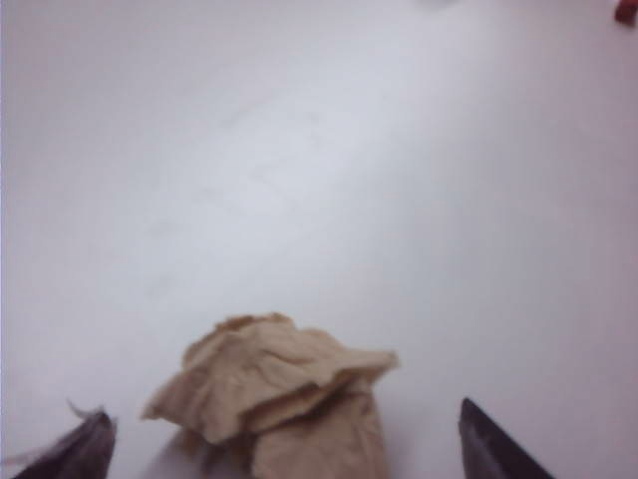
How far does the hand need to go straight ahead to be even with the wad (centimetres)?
2.3 cm
